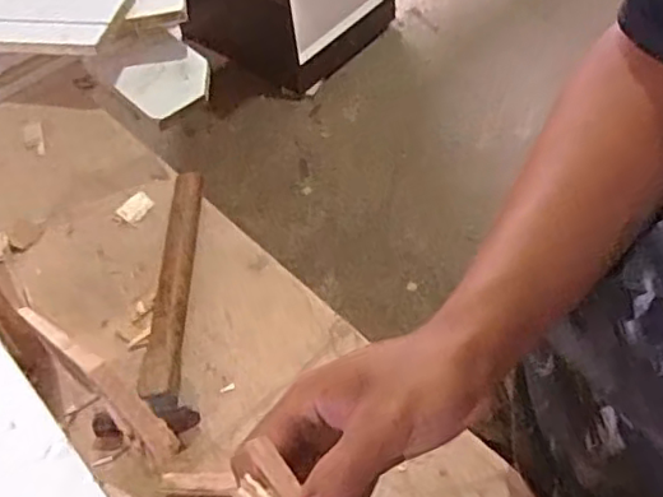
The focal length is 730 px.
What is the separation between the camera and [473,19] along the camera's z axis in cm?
202.6

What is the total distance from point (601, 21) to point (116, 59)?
1.512 m

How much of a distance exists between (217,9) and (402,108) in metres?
0.518

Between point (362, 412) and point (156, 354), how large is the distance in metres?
0.404

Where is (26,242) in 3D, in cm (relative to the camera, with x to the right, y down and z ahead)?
(-33.1, -0.6, 81.2)

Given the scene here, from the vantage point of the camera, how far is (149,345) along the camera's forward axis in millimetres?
697

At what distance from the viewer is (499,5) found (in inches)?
80.79

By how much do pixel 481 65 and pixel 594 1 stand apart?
15.34 inches

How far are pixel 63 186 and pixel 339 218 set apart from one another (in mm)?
936

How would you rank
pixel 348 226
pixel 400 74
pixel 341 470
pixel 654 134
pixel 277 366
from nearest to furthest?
pixel 341 470, pixel 654 134, pixel 277 366, pixel 348 226, pixel 400 74

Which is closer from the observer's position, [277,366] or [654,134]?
[654,134]

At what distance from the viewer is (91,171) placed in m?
0.870

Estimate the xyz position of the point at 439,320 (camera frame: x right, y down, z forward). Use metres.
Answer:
(0.053, 0.036, 0.360)

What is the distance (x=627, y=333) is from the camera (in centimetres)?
41.1

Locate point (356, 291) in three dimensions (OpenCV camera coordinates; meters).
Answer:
(0.055, 0.094, 1.615)

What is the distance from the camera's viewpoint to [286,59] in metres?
1.819

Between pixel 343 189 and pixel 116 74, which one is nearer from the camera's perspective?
pixel 116 74

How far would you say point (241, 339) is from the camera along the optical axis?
719 millimetres

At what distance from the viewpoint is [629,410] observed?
1.355ft

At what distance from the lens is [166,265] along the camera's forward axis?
0.762 m

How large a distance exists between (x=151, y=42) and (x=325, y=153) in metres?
0.851

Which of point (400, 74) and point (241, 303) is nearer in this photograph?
point (241, 303)

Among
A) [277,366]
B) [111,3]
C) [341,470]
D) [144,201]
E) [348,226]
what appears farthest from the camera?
[348,226]
